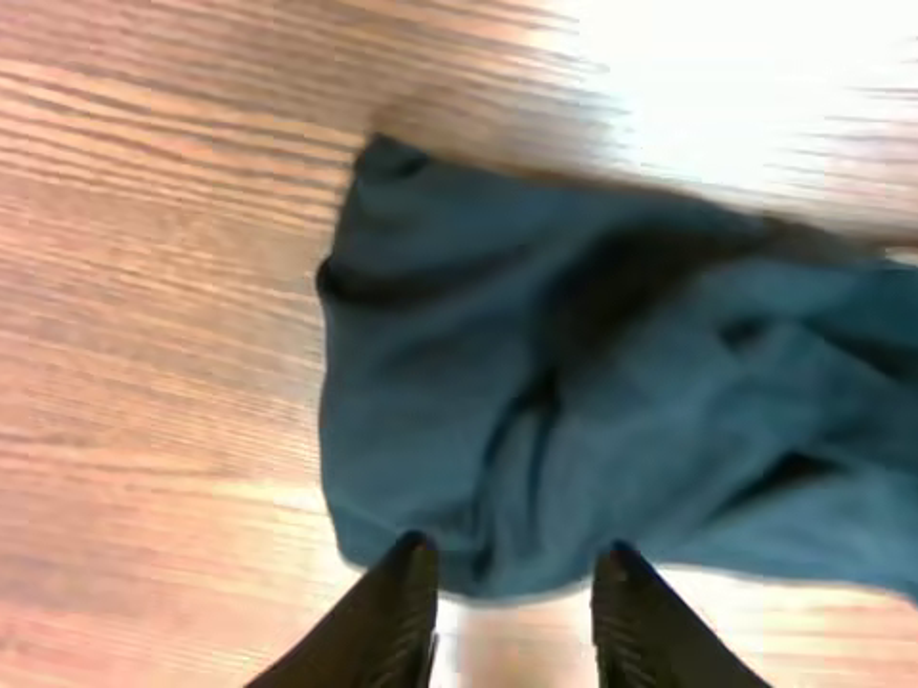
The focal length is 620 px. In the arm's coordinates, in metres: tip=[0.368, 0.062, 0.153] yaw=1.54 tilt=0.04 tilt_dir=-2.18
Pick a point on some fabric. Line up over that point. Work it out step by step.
Fabric: at (653, 373)
Spot straight below the gripper: (531, 266)
Error right in the image ~ 0.046 m
Error up in the image ~ -0.037 m
Image right, in the arm's axes = (cos(yaw), sin(yaw)) = (cos(1.54), sin(1.54)) = (0.031, 1.000)
Image up, in the arm's axes = (-sin(yaw), cos(yaw)) = (-1.000, 0.031)
Move = error right * image right + error up * image up = 0.046 * (0.031, 1.000) + (-0.037) * (-1.000, 0.031) = (0.038, 0.045) m
New position = tip + move = (0.368, 0.062) + (0.038, 0.045) = (0.406, 0.107) m
Distance to move = sqrt(0.038**2 + 0.045**2) = 0.059 m
Already lined up (within 0.02 m)? 0.059 >= 0.02, so no
